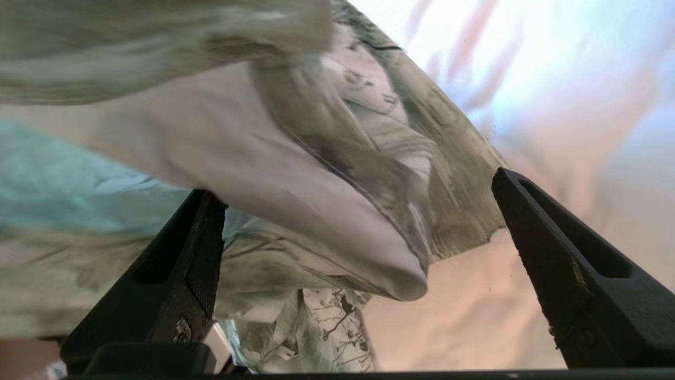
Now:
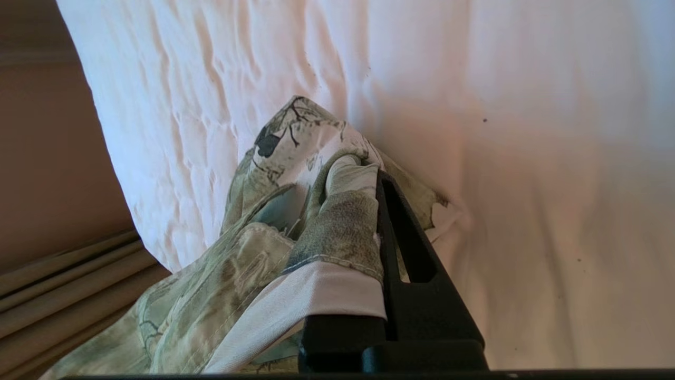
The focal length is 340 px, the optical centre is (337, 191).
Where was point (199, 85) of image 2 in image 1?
out of view
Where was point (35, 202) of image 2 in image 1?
out of view
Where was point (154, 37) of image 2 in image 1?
out of view
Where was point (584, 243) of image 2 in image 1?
out of view
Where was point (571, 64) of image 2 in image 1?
out of view
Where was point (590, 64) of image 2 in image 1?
out of view
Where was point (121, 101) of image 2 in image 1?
out of view
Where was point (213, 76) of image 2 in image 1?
out of view
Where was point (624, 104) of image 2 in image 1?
out of view
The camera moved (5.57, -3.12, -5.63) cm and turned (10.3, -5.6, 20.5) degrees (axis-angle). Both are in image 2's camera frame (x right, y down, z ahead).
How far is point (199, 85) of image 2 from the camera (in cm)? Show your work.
Same point in image 1: out of view, so can't triangulate
Depth by eye ~ 36.3 cm
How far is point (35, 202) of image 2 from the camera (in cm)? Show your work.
Same point in image 1: out of view, so can't triangulate
Depth by eye ~ 117.6 cm
